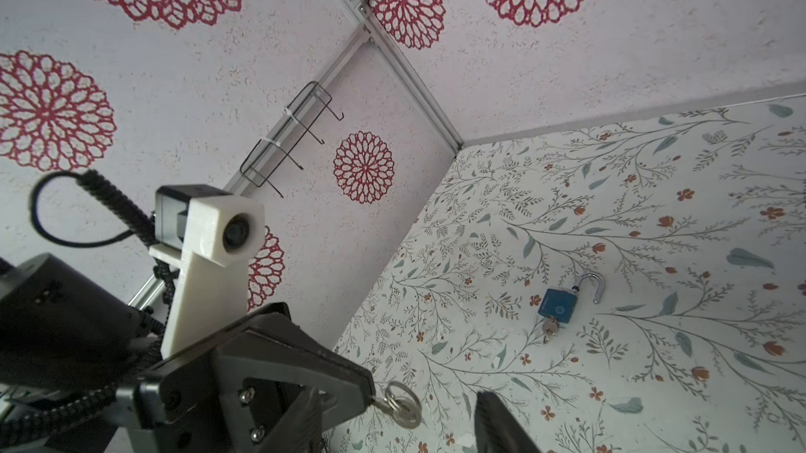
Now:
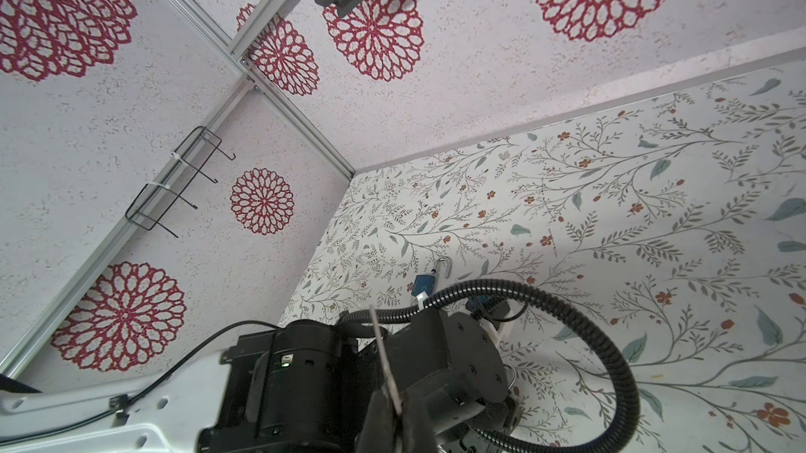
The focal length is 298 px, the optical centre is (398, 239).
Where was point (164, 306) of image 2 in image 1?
[266, 262]
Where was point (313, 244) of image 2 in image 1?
[408, 220]
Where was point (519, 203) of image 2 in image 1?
[748, 216]
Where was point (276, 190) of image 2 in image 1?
[378, 157]
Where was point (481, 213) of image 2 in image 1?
[665, 220]
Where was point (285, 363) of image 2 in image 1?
moved
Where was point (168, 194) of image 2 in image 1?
[278, 152]
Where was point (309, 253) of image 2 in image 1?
[402, 228]
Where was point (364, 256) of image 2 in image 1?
[470, 246]
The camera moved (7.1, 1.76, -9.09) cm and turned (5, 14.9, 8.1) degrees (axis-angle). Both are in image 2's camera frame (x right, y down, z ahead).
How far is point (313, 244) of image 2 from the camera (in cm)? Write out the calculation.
Same point in image 1: (408, 220)
Lens distortion: small
With the camera's turn undone = (408, 220) rotated by (-5, -14.9, -8.1) degrees = (329, 250)
Shift in x = 329 − 313 = 16 px
Pixels from centre = 329 − 398 = -69 px
Depth = (focal length × move right − pixels from centre × move ahead) / shift = (298 × 7.1 − (-69) × (-9.09)) / 16 = (2115.8 − 627.21) / 16 = 1488.59 / 16 = 93.0 cm
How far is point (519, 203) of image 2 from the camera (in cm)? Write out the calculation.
Same point in image 1: (748, 216)
Lens distortion: small
With the camera's turn undone = (748, 216) rotated by (-5, -14.9, -8.1) degrees = (599, 210)
Shift in x = 599 − 519 = 80 px
Pixels from centre = 599 − 398 = 201 px
Depth = (focal length × move right − pixels from centre × move ahead) / shift = (298 × 7.1 − 201 × (-9.09)) / 80 = (2115.8 − (-1827.09)) / 80 = 3942.89 / 80 = 49.3 cm
